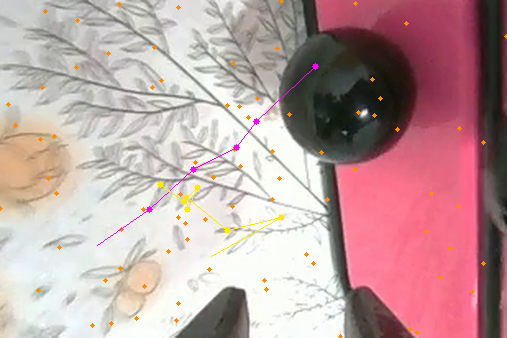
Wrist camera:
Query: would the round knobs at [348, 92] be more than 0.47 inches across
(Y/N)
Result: Y.
